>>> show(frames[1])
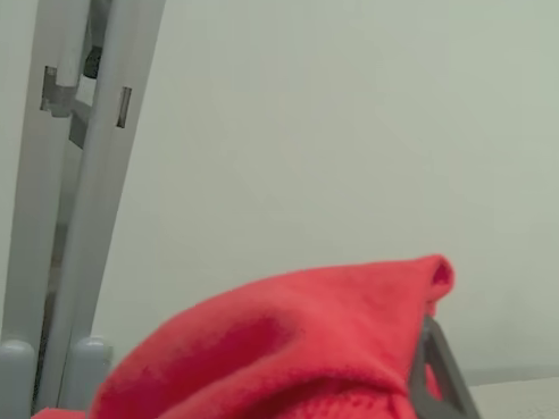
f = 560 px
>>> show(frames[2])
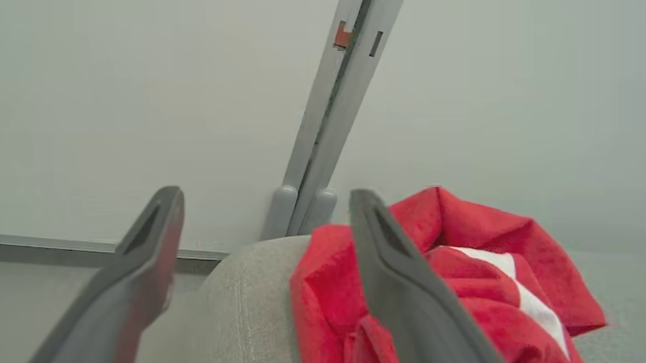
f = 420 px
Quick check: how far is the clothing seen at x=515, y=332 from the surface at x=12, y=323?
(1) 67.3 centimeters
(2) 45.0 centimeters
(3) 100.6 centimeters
1
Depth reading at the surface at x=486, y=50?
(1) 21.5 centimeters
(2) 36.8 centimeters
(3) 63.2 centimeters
3
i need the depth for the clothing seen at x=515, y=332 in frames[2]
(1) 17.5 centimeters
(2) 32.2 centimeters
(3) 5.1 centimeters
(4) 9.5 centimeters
1
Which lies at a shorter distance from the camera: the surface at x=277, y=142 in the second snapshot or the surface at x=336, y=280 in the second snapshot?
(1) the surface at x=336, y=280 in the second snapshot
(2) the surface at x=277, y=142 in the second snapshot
1
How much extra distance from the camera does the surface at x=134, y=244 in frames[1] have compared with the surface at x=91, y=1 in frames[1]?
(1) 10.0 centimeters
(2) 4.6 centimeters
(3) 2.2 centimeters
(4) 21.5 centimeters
1
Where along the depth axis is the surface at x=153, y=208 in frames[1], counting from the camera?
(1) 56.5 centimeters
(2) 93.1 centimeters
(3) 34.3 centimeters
1
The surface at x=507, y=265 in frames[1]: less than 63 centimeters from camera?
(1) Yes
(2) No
2
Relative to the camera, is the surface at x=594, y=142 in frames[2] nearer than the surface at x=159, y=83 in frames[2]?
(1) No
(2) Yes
1
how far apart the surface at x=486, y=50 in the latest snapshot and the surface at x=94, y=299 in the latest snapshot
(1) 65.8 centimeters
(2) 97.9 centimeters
1
